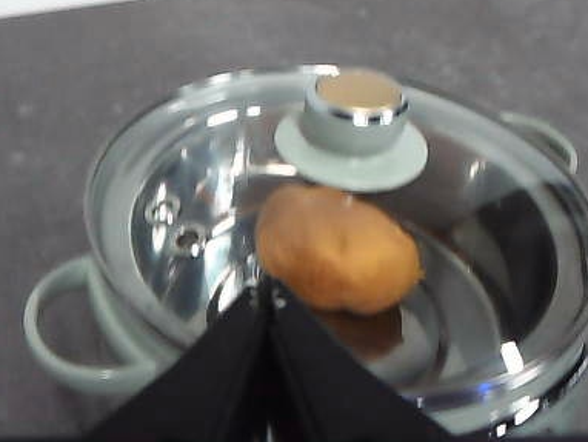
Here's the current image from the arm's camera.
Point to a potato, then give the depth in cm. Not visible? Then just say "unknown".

column 337, row 247, 36 cm

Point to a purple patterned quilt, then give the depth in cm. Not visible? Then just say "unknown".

unknown

